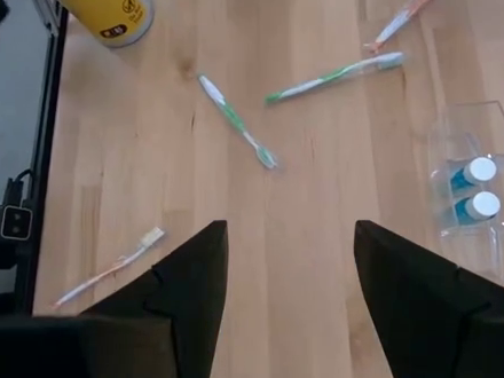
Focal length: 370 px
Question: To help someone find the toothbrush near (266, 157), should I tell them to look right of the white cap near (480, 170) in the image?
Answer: no

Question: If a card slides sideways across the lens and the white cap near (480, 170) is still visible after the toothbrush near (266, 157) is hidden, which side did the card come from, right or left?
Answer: left

